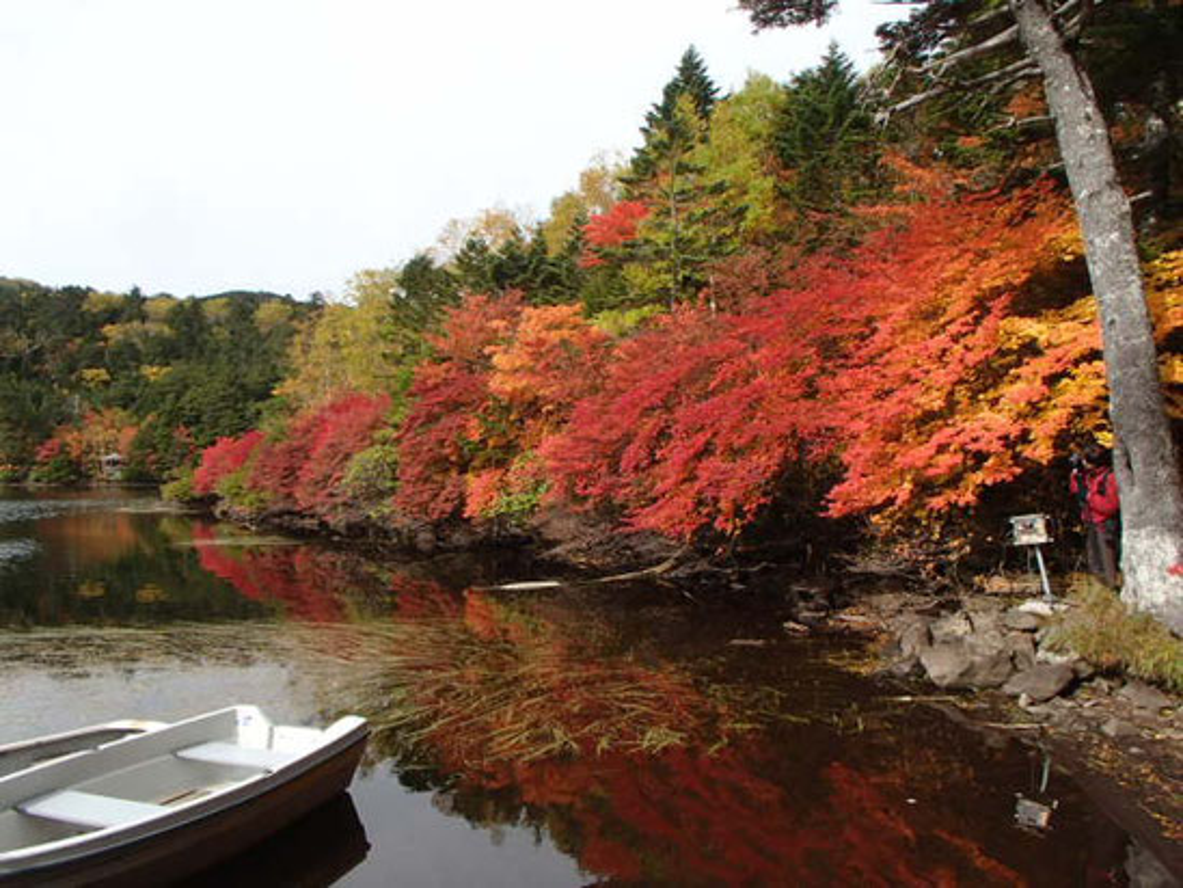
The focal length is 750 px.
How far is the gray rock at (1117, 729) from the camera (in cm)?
652.5
